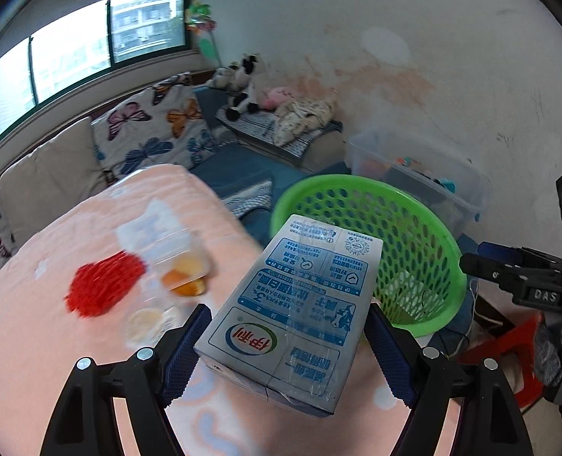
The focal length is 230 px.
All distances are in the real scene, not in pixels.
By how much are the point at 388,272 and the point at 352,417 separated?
32.3 centimetres

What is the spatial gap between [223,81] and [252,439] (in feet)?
4.619

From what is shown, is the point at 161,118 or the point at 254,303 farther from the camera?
the point at 161,118

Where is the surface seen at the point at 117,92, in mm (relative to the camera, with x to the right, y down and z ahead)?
(-1196, -1026, 1185)

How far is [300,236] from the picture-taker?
13.6cm

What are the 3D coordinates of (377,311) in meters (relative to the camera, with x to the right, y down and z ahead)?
(0.045, 0.039, 0.098)

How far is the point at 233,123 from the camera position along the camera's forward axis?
1.159 m

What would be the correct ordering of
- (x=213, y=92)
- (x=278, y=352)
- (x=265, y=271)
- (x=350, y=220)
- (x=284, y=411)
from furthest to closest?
(x=213, y=92) > (x=350, y=220) > (x=284, y=411) > (x=265, y=271) > (x=278, y=352)

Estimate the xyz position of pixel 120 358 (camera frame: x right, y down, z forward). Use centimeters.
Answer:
(-16.1, 12.4, 16.4)

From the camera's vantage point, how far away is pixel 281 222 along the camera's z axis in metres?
0.266

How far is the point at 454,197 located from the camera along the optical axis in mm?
449

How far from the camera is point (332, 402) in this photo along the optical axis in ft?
0.226

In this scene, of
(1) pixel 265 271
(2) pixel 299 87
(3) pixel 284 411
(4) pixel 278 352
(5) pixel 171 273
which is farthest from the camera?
(2) pixel 299 87

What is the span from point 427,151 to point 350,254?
2.757 ft

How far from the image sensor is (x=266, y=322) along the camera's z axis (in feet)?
0.315

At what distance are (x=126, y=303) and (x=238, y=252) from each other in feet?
0.479

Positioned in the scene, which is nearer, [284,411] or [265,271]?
[265,271]

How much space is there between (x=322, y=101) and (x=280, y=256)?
102.8 cm

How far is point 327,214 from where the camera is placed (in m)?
0.391

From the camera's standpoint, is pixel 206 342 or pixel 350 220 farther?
pixel 350 220

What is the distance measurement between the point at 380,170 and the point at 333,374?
625 millimetres

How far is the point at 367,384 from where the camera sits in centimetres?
15.4

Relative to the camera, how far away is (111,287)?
0.653 feet
